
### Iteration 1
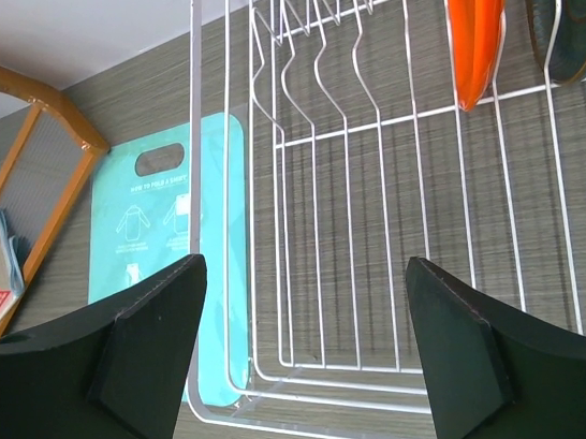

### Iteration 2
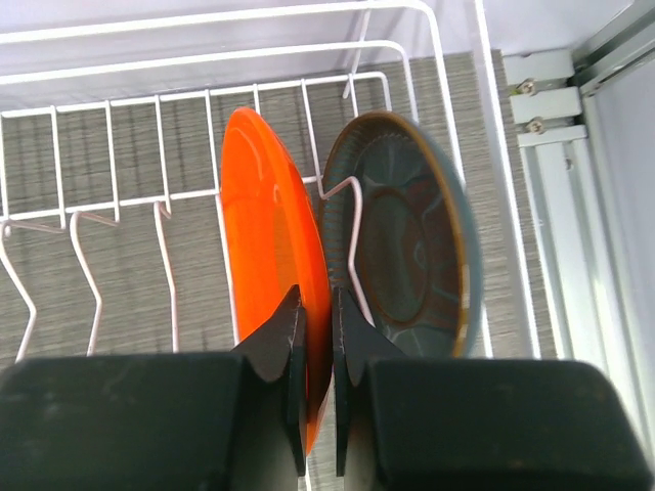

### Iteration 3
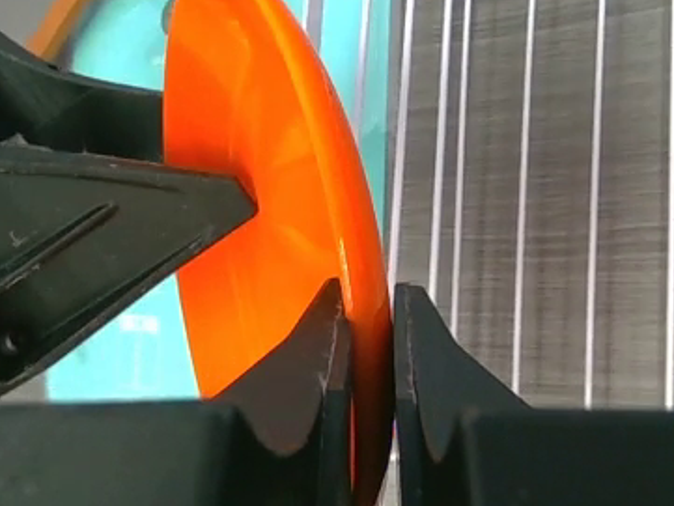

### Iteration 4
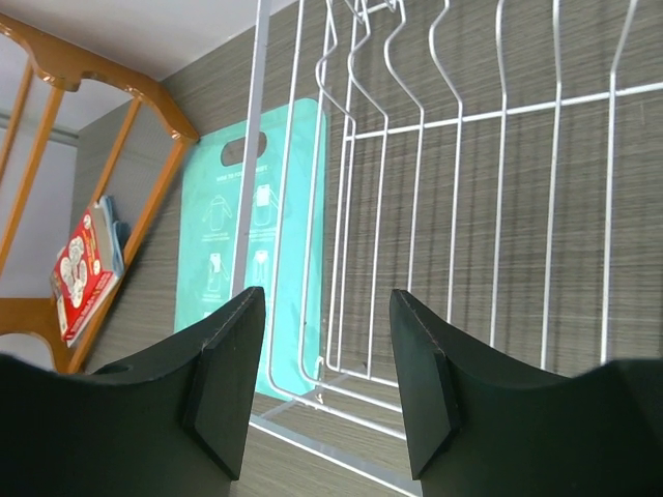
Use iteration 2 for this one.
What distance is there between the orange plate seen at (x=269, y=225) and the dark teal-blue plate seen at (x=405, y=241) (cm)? Approximately 6.7 cm
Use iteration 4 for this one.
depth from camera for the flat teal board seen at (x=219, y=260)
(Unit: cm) Approximately 48.1 cm
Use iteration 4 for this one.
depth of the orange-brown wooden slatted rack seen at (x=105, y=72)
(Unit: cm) Approximately 51.5 cm
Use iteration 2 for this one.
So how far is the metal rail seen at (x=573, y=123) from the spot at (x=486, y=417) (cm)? Approximately 34.4 cm
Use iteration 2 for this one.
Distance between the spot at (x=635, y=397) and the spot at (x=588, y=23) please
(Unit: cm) Approximately 28.0 cm
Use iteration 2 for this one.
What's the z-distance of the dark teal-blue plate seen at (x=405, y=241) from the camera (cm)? Approximately 19.1 cm
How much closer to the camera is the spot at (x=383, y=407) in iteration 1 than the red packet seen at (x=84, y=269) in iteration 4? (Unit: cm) 31.7 cm
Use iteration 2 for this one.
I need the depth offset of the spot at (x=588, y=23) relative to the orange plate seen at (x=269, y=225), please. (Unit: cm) Approximately 7.2 cm
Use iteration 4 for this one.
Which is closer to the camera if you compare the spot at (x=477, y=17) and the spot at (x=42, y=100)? The spot at (x=477, y=17)
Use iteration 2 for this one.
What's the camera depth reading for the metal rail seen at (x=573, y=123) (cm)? Approximately 30.6 cm
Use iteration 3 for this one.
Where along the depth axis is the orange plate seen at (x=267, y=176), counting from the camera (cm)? Approximately 19.5 cm
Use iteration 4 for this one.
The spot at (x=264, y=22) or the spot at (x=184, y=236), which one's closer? The spot at (x=264, y=22)
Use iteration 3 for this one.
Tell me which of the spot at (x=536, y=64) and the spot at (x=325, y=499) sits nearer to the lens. The spot at (x=325, y=499)
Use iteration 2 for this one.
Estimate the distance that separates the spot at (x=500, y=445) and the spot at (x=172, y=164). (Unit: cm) Approximately 26.7 cm
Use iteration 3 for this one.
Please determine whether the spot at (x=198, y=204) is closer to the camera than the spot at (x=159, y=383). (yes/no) Yes
